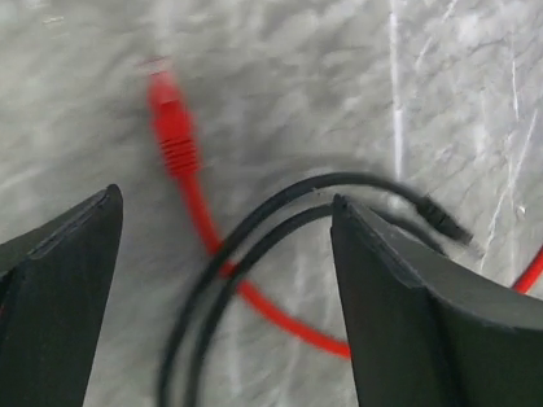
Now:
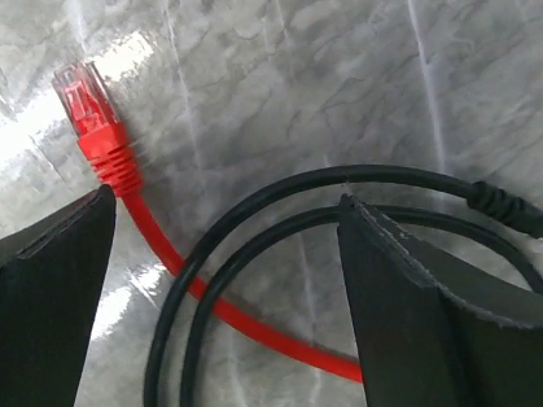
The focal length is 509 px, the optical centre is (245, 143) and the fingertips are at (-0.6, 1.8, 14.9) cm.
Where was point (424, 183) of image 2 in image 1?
[392, 193]
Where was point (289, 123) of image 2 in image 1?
[307, 137]
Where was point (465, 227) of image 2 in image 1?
[415, 228]
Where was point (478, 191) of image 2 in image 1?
[426, 203]
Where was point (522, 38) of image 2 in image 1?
[451, 104]
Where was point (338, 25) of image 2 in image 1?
[350, 70]
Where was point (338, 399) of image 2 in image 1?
[308, 370]
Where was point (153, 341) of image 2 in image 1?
[178, 318]
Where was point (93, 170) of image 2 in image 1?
[162, 150]
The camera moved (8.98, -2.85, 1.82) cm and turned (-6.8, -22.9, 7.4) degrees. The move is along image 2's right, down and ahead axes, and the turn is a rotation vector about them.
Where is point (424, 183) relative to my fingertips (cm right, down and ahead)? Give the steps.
In image 1: (392, 193)
Lens distortion: small
Corrected for the turn = (392, 193) rotated by (6.8, 22.9, -7.4) degrees = (659, 97)
Shift in x = 659 - 424 = 235 px
Pixels from centre = 659 - 245 = 414 px
Depth = (focal length × move right - pixels from centre × move ahead) / shift = (509 × 8.98 - 414 × 1.82) / 235 = (4570.82 - 753.48) / 235 = 3817.34 / 235 = 16.2 cm
Right of the camera = (x - centre x) × depth / focal length = (424 - 245) × 16.2 / 509 = 5.7 cm
Down from the camera = (y - centre y) × depth / focal length = (183 - 143) × 16.2 / 509 = 1.3 cm
From the fingertips = (right, down, depth) - fingertips = (5.7, 1.3, 16.2) - (-0.6, 1.8, 14.9) = (6.3, -0.5, 1.3) cm
Would the fingertips close on that exact spot? no
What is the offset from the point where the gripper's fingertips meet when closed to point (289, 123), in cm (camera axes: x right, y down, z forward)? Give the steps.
In image 1: (307, 137)
Lens distortion: small
Corrected for the turn = (307, 137) rotated by (6.8, 22.9, -7.4) degrees = (533, 46)
Shift in x = 533 - 289 = 244 px
Pixels from centre = 533 - 245 = 288 px
Depth = (focal length × move right - pixels from centre × move ahead) / shift = (509 × 8.98 - 288 × 1.82) / 244 = (4570.82 - 524.16) / 244 = 4046.66 / 244 = 16.6 cm
Right of the camera = (x - centre x) × depth / focal length = (289 - 245) × 16.6 / 509 = 1.4 cm
Down from the camera = (y - centre y) × depth / focal length = (123 - 143) × 16.6 / 509 = -0.7 cm
From the fingertips = (right, down, depth) - fingertips = (1.4, -0.7, 16.6) - (-0.6, 1.8, 14.9) = (2.0, -2.5, 1.7) cm
Would the fingertips close on that exact spot? no
